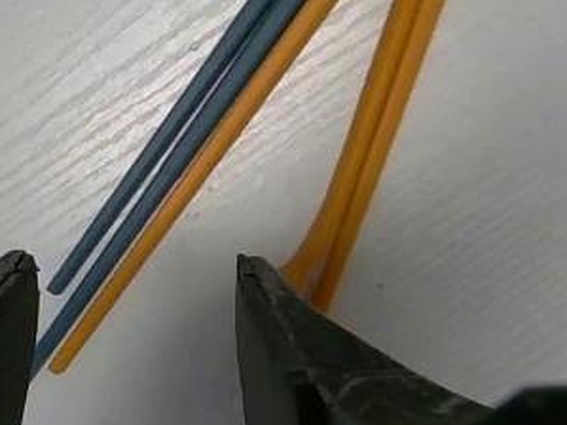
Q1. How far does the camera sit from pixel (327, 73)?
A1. 0.211 m

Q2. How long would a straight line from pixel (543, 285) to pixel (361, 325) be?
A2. 0.049 m

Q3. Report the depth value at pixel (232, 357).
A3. 0.217 m

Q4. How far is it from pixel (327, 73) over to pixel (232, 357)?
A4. 0.085 m

